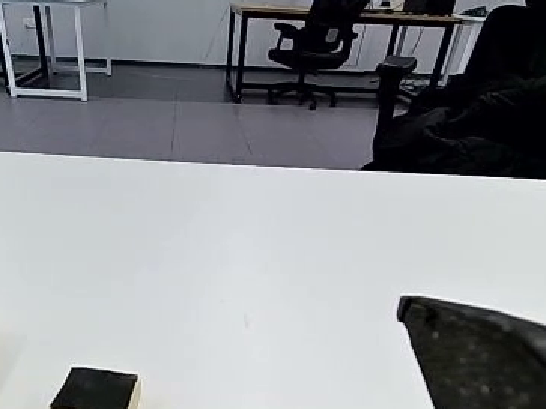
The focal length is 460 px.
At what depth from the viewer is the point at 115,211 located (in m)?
0.283

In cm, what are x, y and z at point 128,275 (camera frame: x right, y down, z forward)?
(-7.3, 3.6, 22.2)

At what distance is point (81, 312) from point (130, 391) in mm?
67

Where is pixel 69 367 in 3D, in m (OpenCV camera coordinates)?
(-0.079, 0.063, 0.163)

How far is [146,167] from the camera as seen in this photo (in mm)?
354

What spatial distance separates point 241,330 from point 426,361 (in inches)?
4.65

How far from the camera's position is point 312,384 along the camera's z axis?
0.176 metres

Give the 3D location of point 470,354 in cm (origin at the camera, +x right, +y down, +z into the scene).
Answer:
(3.3, 2.5, 8.0)

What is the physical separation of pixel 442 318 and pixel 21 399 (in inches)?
5.55

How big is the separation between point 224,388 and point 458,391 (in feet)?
0.348

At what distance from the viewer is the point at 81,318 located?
189 millimetres

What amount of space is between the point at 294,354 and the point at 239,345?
0.076 feet

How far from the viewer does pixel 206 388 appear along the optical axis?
166 mm

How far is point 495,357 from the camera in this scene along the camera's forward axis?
0.075 metres

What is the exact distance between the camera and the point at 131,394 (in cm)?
14.0

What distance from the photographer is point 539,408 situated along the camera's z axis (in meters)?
0.066

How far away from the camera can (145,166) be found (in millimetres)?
357

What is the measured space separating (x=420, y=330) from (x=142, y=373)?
0.379ft
